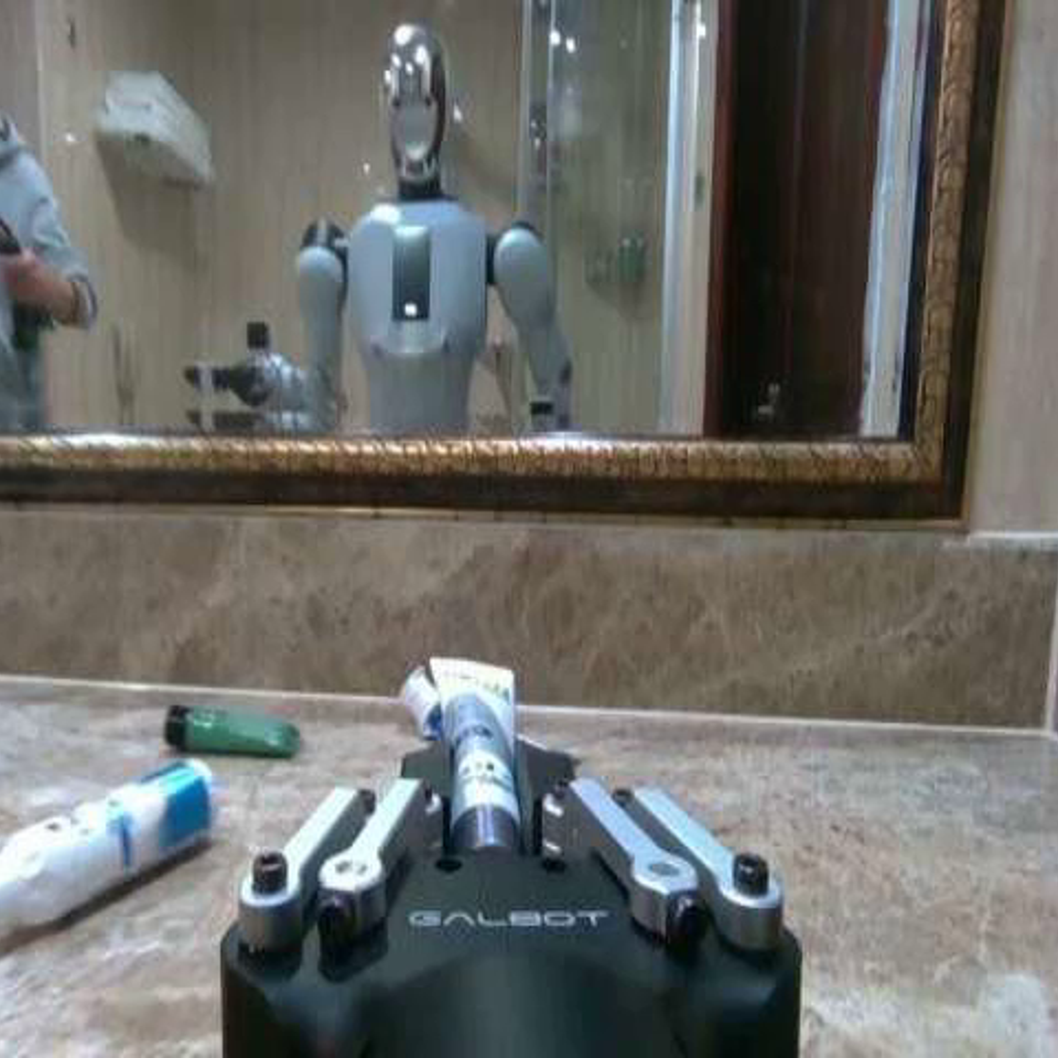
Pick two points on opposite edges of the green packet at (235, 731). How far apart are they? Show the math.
Actual size ≈ 9.9 cm
Edge pixels: (166, 728), (298, 735)
Size in pixels = √((298 − 166)² + (735 − 728)²) = 132 px
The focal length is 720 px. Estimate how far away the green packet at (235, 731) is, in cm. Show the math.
Distance = focal length × actual size ÷ size in pixels = 720 × 9.9 ÷ 132 = 54.0 cm
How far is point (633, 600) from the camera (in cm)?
61.0
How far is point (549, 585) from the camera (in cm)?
61.7
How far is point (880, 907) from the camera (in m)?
0.385
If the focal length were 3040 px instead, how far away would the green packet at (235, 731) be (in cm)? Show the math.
Distance = focal length × actual size ÷ size in pixels = 3040 × 9.9 ÷ 132 = 228.0 cm
